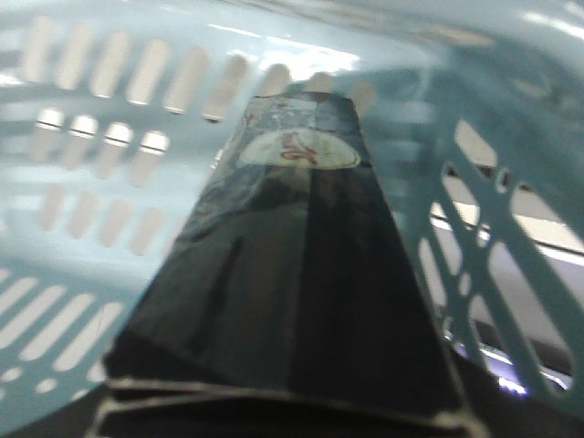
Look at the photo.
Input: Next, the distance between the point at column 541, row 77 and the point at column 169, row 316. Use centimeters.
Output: 8.8
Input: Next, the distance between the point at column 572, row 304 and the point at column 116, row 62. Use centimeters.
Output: 19.2
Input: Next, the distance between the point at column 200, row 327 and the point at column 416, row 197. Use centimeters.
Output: 16.4
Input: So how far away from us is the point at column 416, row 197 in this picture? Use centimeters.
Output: 21.3
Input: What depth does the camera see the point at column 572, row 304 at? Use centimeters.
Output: 11.0
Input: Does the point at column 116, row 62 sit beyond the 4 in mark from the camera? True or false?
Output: true
